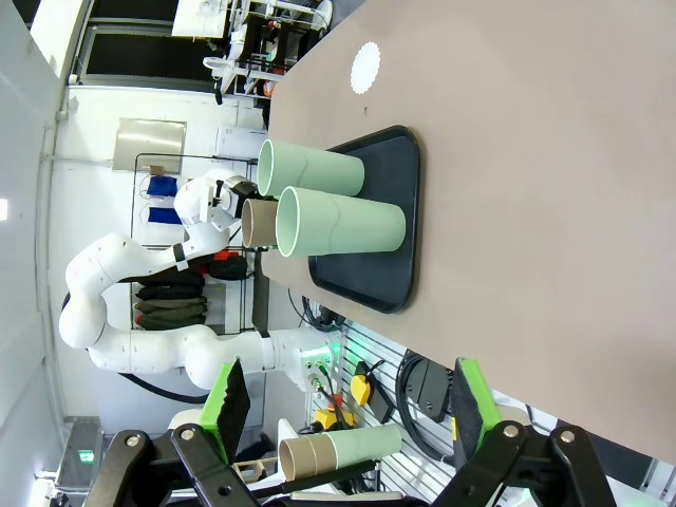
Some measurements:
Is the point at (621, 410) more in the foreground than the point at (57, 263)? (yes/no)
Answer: yes
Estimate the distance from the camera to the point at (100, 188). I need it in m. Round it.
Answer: 3.6 m
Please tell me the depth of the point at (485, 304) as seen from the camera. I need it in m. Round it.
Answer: 0.4 m
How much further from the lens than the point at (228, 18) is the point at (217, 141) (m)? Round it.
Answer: 1.4 m
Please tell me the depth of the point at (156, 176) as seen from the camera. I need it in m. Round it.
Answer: 3.7 m
